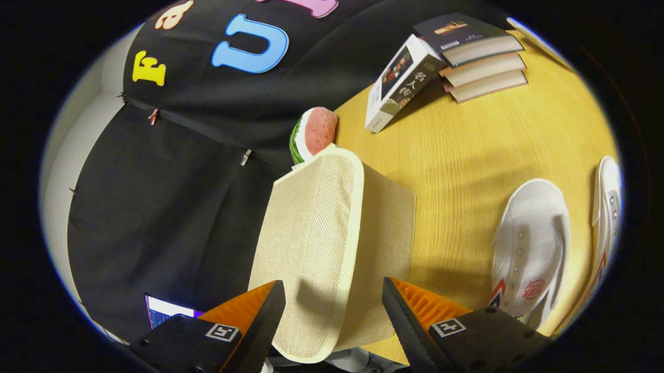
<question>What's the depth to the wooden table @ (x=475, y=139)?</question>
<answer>10 inches</answer>
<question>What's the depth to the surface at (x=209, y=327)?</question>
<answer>2 inches</answer>
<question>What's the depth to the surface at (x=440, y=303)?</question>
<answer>3 inches</answer>
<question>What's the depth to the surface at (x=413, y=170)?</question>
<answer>13 inches</answer>
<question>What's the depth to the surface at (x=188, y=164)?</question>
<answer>35 inches</answer>
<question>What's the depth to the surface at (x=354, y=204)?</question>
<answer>7 inches</answer>
